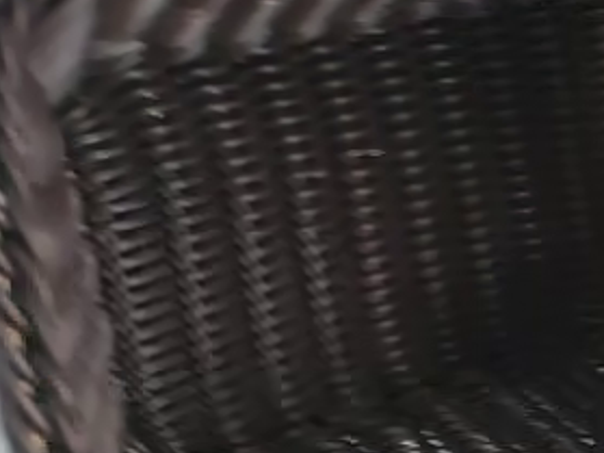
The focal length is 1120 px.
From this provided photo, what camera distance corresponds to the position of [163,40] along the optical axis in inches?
12.73

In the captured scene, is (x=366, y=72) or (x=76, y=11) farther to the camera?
(x=366, y=72)

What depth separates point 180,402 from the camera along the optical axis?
1.130 ft

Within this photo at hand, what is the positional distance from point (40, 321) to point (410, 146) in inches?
6.98

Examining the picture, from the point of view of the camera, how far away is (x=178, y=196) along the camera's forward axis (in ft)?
1.124

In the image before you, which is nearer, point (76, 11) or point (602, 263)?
point (76, 11)

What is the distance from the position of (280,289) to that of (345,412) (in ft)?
0.156

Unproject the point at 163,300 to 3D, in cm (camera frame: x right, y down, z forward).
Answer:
(-4.2, 2.3, 34.2)

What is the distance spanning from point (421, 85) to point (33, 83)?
0.519 ft

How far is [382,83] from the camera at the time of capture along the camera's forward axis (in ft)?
1.202

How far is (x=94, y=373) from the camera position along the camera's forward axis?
0.279 m

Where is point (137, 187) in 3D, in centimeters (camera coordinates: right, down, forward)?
(-4.9, -1.1, 33.8)

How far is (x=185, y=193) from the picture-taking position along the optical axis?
0.344 meters

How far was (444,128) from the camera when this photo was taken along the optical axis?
0.377m

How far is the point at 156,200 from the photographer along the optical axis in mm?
340

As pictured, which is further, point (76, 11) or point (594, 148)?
point (594, 148)

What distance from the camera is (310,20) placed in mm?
330

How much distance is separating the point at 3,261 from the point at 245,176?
0.452 ft

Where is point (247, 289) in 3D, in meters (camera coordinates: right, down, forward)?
(-0.017, 0.020, 0.353)

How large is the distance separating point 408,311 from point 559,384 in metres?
0.058

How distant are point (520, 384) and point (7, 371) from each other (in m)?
0.207
